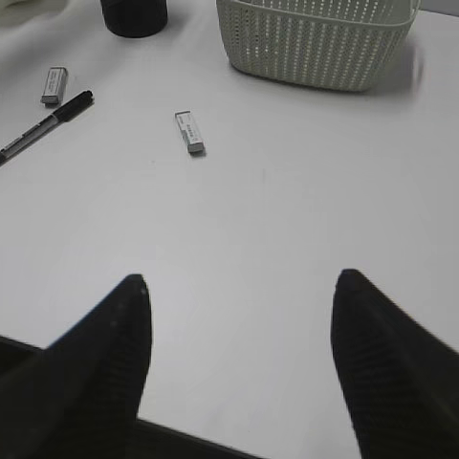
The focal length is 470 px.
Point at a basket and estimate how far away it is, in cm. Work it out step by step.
Position in the image: (338, 45)
Endpoints: (224, 45), (399, 45)
Size in the image = 399 - 224 = 175 px
True size ≈ 18.1 cm
Depth = focal length · true size / size in the image = 470 · 18.1 / 175 = 48.6 cm
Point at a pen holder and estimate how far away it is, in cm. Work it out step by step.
Position in the image: (129, 18)
Endpoints: (104, 19), (166, 19)
Size in the image = 166 - 104 = 62 px
True size ≈ 7.3 cm
Depth = focal length · true size / size in the image = 470 · 7.3 / 62 = 55.3 cm
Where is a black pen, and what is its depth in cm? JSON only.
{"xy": [76, 105], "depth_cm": 47.9}
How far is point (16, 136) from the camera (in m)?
0.461
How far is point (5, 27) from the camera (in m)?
0.567
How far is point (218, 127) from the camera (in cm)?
48.1
